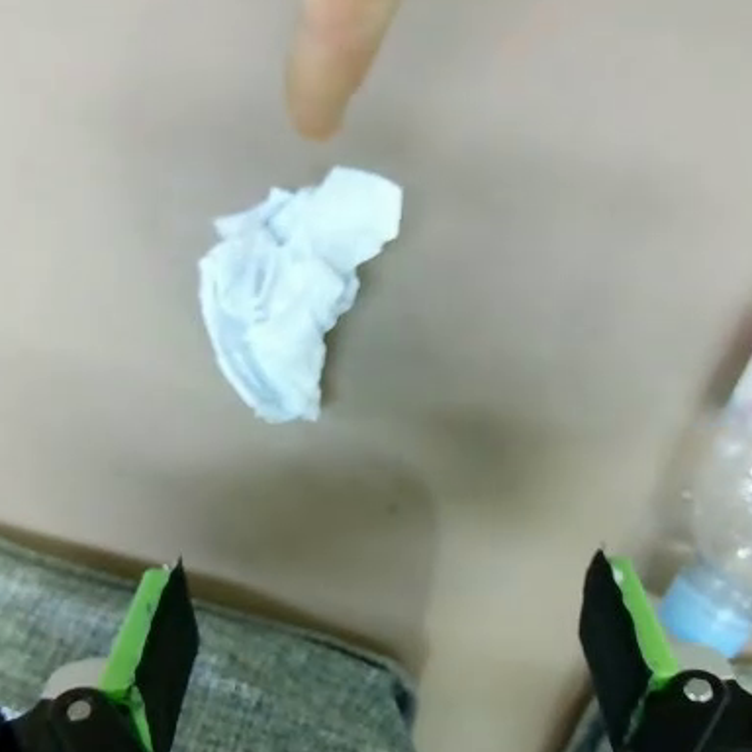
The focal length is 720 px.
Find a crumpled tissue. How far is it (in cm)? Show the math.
Pixel: (286, 288)
Opposite edges: (209, 248), (349, 309)
Span in the image = √((349 - 209)² + (309 - 248)²) = 153 px
True span ≈ 4.0 cm
Depth = focal length × true span / span in the image = 720 × 4.0 / 153 = 18.8 cm
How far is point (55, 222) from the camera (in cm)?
21.0
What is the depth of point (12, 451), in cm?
22.4
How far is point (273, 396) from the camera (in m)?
0.196
